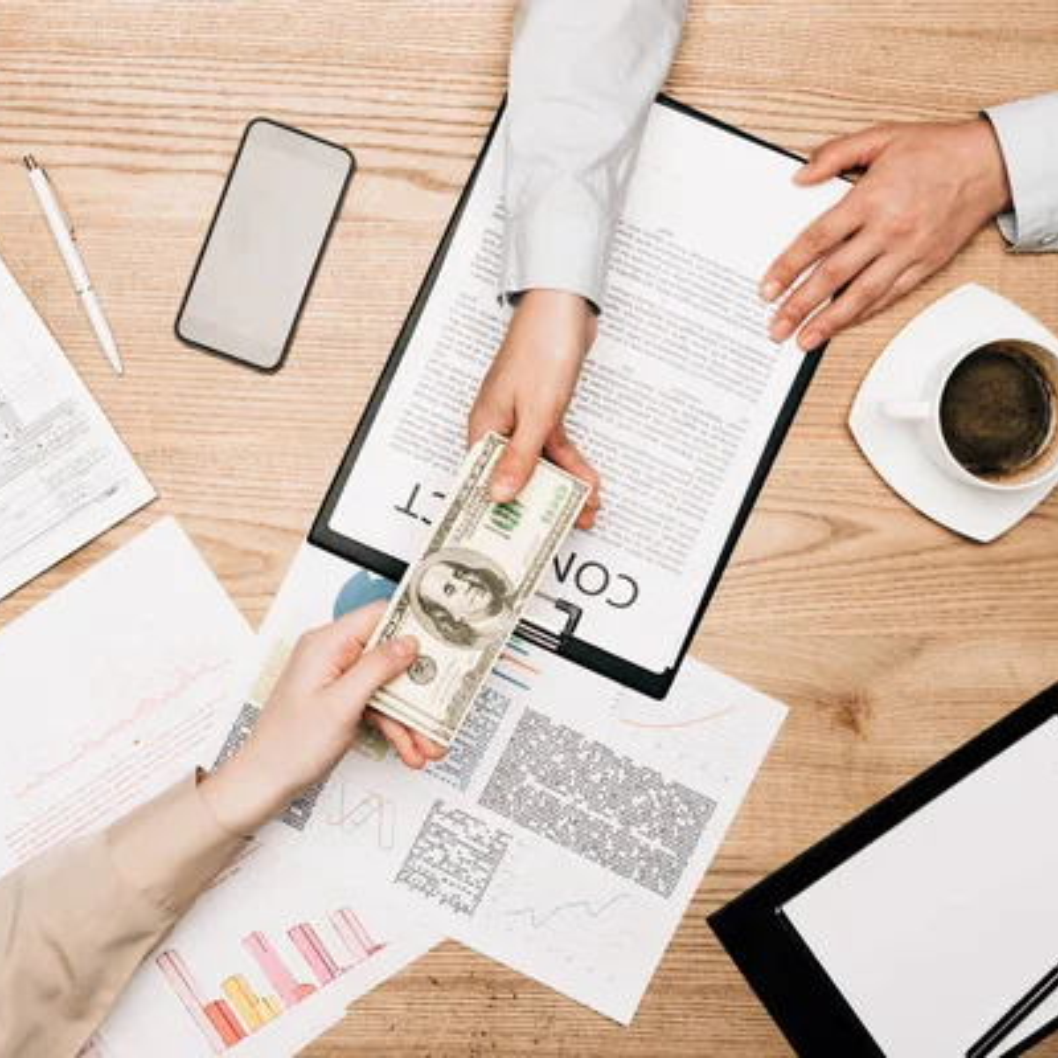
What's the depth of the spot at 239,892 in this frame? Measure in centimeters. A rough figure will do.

102 centimeters

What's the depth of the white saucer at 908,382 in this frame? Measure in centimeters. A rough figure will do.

100 centimeters

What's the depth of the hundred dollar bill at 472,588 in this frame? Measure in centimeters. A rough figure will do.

95 centimeters

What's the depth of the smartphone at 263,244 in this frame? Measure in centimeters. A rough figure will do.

101 centimeters

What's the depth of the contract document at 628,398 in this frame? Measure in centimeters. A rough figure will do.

101 centimeters

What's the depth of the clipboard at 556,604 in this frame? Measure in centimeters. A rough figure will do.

101 centimeters

